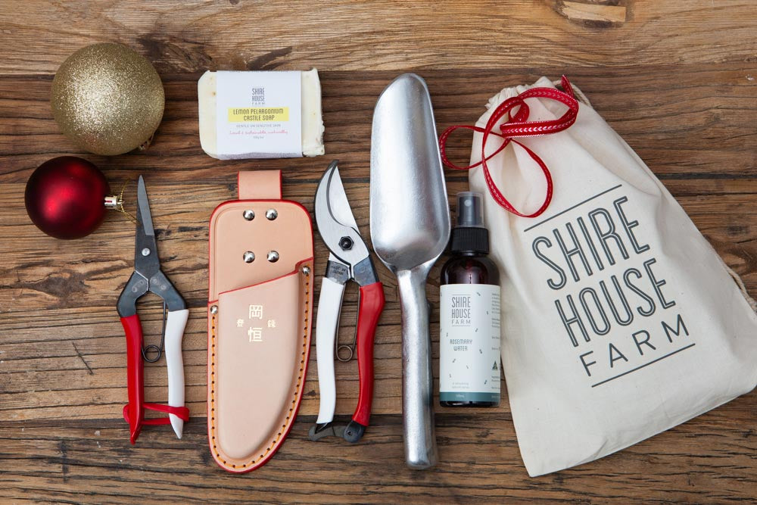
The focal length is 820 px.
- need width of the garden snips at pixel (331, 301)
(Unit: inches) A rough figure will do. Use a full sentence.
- The garden snips at pixel (331, 301) measures 2 in across.
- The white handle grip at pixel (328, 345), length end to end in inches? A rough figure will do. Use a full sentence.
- The estimated length of the white handle grip at pixel (328, 345) is 4 in.
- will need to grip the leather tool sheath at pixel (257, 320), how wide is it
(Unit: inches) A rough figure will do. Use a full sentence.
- Measured across, the leather tool sheath at pixel (257, 320) comes to 3 in.
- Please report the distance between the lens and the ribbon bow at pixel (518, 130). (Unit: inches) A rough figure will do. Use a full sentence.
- From where the picture was taken, the ribbon bow at pixel (518, 130) is about 24 in away.
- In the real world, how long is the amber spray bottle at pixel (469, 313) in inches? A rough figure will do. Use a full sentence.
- Lengthwise, the amber spray bottle at pixel (469, 313) comes in at around 6 in.
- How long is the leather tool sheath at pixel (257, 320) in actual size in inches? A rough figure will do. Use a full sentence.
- The estimate for the length of the leather tool sheath at pixel (257, 320) is 9 in.
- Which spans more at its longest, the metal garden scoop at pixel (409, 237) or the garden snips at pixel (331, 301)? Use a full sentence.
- When the metal garden scoop at pixel (409, 237) is compared to the garden snips at pixel (331, 301), the one with the greater longest dimension is the metal garden scoop.
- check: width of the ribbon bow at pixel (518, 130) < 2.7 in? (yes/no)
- No.
